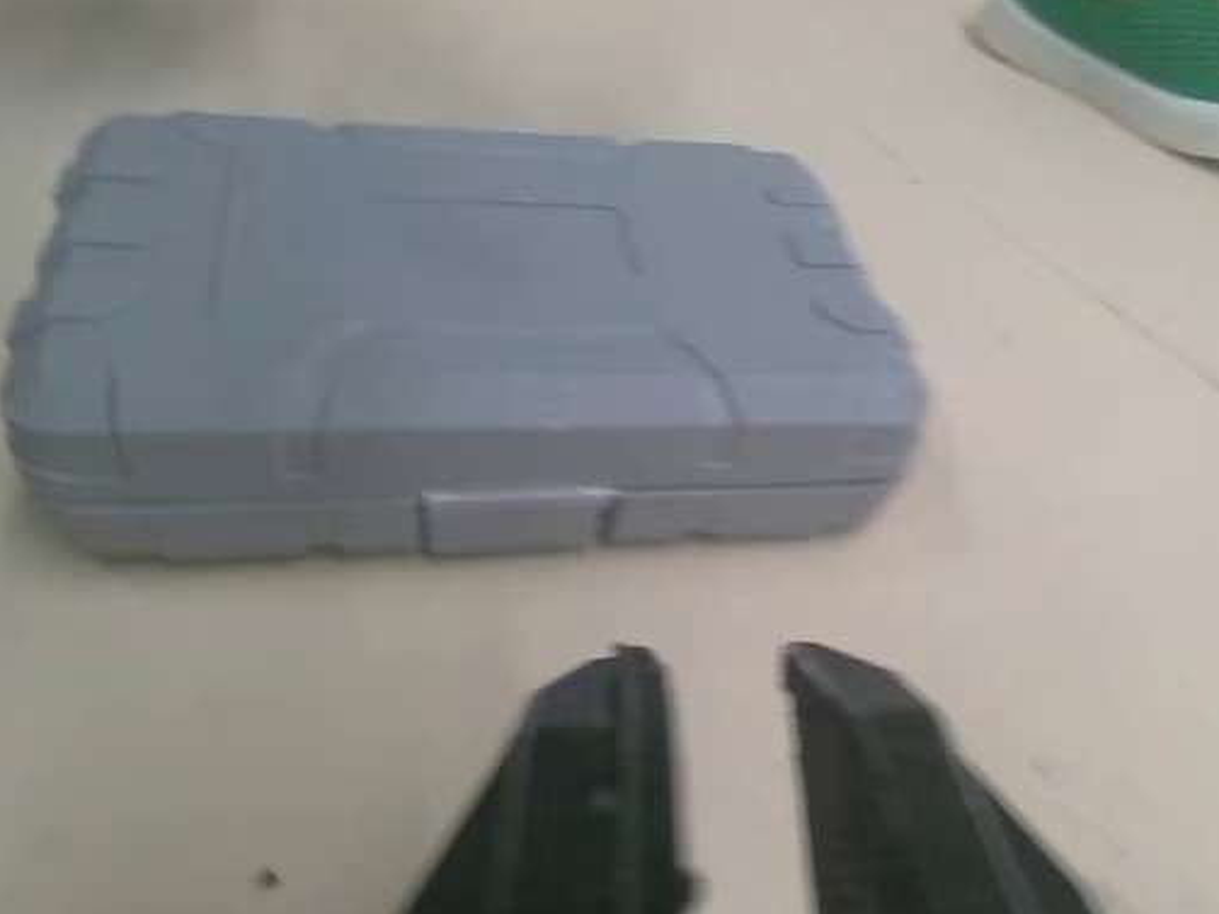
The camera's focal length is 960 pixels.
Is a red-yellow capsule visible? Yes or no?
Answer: No.
